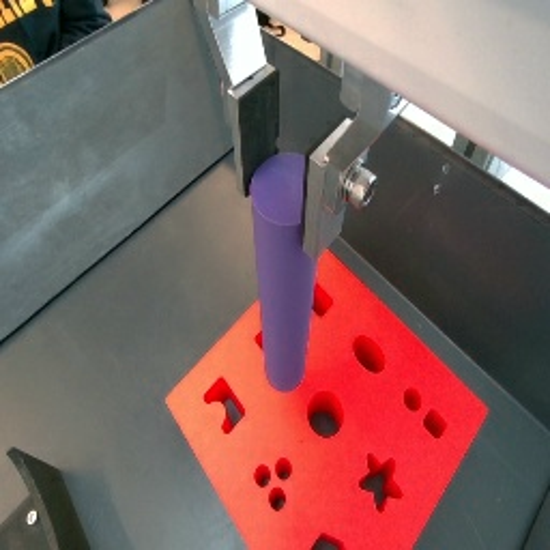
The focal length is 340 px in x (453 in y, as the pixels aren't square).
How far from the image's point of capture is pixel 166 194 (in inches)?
20.88

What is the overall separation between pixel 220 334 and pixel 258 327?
7.5 centimetres

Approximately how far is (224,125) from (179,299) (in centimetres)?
25.0

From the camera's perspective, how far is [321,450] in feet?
1.035

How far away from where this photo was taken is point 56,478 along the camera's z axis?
0.353 m

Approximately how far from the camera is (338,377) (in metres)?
0.345

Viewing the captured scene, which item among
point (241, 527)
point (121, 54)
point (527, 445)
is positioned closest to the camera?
point (241, 527)

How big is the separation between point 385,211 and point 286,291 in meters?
0.284

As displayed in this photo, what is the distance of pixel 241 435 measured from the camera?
32.5 cm

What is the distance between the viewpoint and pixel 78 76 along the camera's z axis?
0.482m

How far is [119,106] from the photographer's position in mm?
502

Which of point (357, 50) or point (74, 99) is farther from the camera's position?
point (74, 99)

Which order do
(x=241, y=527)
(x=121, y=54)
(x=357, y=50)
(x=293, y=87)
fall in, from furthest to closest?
(x=121, y=54) > (x=293, y=87) > (x=241, y=527) > (x=357, y=50)

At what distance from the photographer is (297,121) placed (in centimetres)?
49.7

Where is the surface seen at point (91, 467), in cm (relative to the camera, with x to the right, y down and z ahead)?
(-19.7, 16.0, 36.9)

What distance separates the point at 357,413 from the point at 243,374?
11.8 centimetres

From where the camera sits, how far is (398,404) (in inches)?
12.96

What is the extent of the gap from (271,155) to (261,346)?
0.825ft

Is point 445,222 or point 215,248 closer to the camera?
point 445,222

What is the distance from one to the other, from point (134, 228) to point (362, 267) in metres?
0.340

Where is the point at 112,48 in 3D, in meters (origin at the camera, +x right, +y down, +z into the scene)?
(-0.235, -0.256, 0.500)

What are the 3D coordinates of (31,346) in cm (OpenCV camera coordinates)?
(-31.3, 7.1, 43.7)

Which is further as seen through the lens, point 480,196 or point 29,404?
point 29,404
